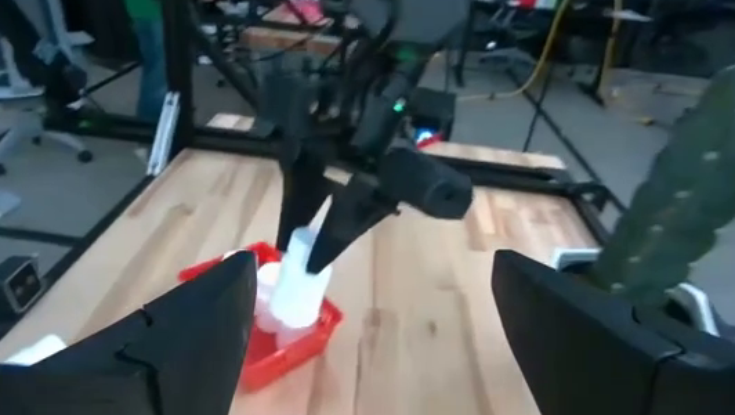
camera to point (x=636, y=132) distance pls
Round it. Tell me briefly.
386cm.
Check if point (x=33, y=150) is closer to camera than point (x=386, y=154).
no
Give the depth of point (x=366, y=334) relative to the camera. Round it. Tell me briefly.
About 51cm from the camera.
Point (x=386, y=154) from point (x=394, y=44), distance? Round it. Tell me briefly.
Around 7cm.
